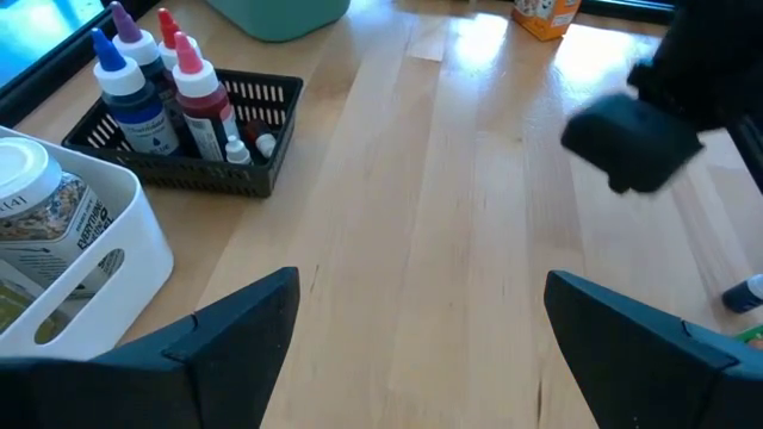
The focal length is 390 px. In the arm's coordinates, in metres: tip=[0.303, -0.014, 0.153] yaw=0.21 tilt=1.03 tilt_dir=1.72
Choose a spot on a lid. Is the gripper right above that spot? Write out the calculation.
Lid: pixel (30, 171)
Spot straight below the gripper: (377, 415)
Offset right in the picture ≈ -0.183 m
Offset up in the picture ≈ 0.083 m
Picture right, in the arm's axes = (cos(yaw), sin(yaw)) = (cos(0.21), sin(0.21)) = (0.978, 0.208)
Picture up, in the arm's axes = (-sin(yaw), cos(yaw)) = (-0.208, 0.978)
Move = offset right × picture right + offset up × picture up = -0.183 × (0.978, 0.208) + 0.083 × (-0.208, 0.978) = (-0.196, 0.043) m
Goal = tip + move = (0.303, -0.014) + (-0.196, 0.043) = (0.107, 0.029) m
Length of the move = √((-0.196)² + 0.043²) = 0.201 m
Lined up (within 0.02 m)? 0.201 ≥ 0.02, so no
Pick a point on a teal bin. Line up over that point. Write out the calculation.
Teal bin: pixel (274, 19)
Spot straight below the gripper: (377, 415)
Offset right in the picture ≈ -0.128 m
Offset up in the picture ≈ 0.396 m
Picture right, in the arm's axes = (cos(yaw), sin(yaw)) = (cos(0.21), sin(0.21)) = (0.978, 0.208)
Picture up, in the arm's axes = (-sin(yaw), cos(yaw)) = (-0.208, 0.978)
Move = offset right × picture right + offset up × picture up = -0.128 × (0.978, 0.208) + 0.396 × (-0.208, 0.978) = (-0.208, 0.361) m
Goal = tip + move = (0.303, -0.014) + (-0.208, 0.361) = (0.095, 0.347) m
Length of the move = √((-0.208)² + 0.361²) = 0.417 m
Lined up before the move (within 0.02 m)? 0.417 ≥ 0.02, so no
